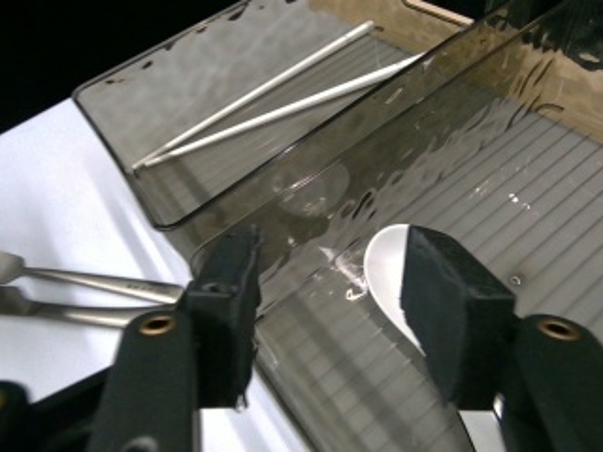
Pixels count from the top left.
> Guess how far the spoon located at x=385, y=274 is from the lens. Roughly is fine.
Somewhere near 9 inches.
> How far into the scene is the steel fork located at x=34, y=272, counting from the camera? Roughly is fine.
Approximately 11 inches.
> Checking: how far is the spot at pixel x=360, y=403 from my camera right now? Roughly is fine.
The depth is 8 inches.
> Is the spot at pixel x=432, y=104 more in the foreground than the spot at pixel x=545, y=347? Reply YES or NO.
NO
